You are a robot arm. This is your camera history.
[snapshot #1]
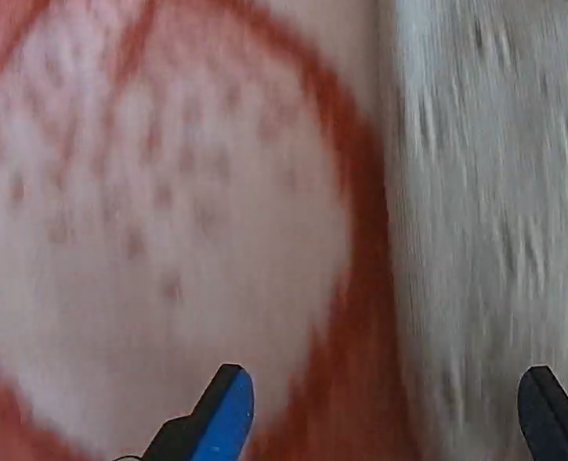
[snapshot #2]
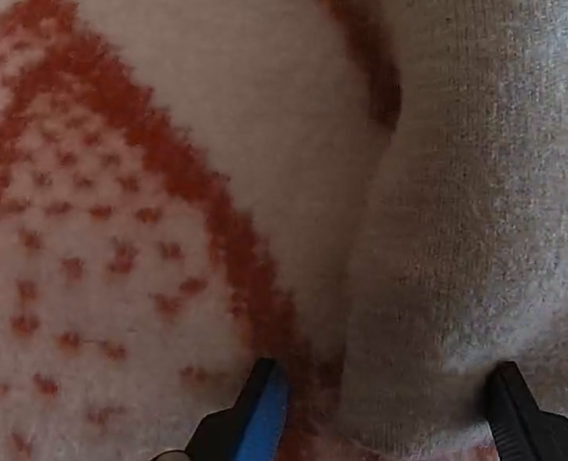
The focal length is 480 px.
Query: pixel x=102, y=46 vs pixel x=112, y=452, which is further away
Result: pixel x=102, y=46
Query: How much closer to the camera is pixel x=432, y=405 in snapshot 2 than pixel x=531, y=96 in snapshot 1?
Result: 0.022 meters
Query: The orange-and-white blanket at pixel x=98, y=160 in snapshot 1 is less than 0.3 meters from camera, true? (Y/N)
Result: Y
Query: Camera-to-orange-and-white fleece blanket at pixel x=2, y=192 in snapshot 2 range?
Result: roughly 0.116 meters
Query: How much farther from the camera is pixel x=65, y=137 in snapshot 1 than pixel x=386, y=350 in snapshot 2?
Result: 0.056 meters
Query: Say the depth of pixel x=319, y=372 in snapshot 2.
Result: roughly 0.124 meters
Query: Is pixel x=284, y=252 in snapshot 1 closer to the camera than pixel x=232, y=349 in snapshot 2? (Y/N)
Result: N
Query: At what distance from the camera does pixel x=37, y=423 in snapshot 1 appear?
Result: roughly 0.133 meters
